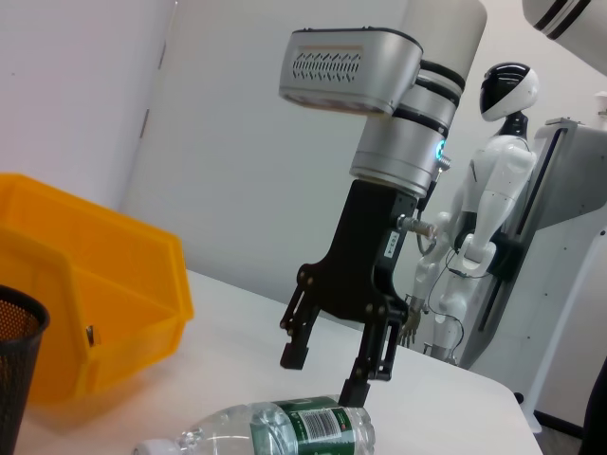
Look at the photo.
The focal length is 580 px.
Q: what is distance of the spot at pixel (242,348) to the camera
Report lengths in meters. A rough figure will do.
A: 0.63 meters
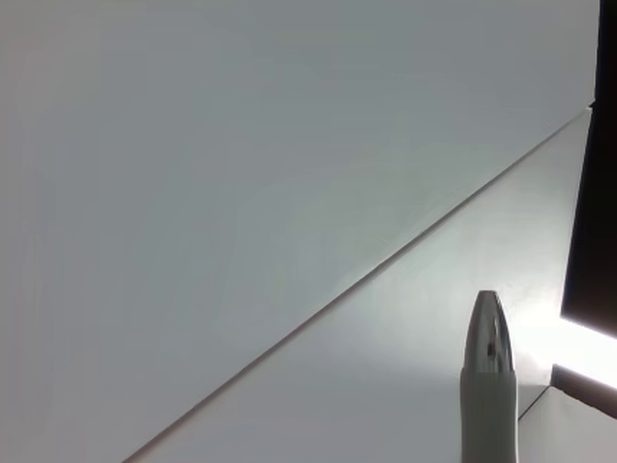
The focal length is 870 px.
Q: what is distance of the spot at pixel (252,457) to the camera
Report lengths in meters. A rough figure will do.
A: 0.66 meters
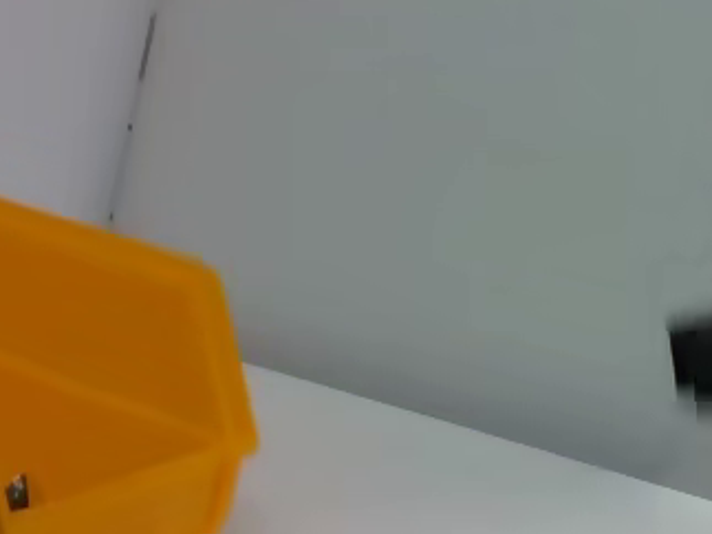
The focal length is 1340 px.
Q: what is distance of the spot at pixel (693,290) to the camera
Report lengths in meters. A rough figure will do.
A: 0.83 meters
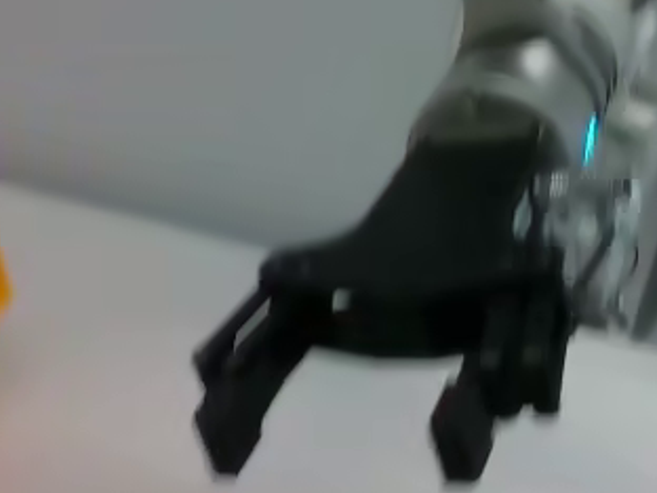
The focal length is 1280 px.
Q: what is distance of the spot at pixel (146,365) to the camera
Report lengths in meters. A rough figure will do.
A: 0.66 meters
